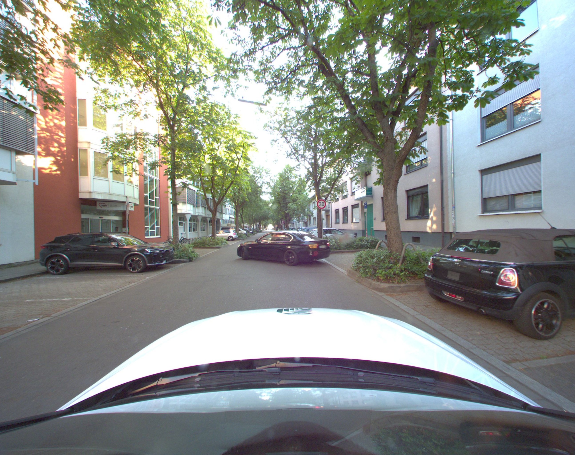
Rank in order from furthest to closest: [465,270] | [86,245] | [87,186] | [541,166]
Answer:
[87,186]
[86,245]
[541,166]
[465,270]

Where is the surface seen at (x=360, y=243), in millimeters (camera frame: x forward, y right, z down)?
(13212, 4231, 1043)

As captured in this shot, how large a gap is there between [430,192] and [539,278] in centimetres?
1064

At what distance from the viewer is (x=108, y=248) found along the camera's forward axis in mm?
8097

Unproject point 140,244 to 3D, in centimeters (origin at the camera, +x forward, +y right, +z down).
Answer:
(881, -618, 75)

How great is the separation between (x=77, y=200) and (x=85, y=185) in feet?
2.98

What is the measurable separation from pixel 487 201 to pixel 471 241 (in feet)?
24.8

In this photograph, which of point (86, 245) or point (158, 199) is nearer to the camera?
point (86, 245)

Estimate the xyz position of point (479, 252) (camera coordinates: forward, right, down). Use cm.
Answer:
(340, 298, 42)

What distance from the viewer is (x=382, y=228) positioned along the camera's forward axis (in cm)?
1762

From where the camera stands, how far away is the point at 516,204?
26.8 feet

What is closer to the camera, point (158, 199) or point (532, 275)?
point (532, 275)

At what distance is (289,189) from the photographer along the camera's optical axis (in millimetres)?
35969

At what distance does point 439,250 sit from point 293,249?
5455mm

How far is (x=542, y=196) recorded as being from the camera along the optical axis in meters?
7.20

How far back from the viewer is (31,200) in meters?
9.65

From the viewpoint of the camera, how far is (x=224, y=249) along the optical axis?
671 inches

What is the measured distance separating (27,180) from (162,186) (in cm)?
1267

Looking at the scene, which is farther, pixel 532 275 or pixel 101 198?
pixel 101 198

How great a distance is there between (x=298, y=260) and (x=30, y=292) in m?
7.83

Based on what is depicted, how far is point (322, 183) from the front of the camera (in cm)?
1593

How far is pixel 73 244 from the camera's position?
8.10 metres

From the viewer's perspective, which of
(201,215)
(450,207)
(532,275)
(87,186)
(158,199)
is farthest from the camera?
(201,215)
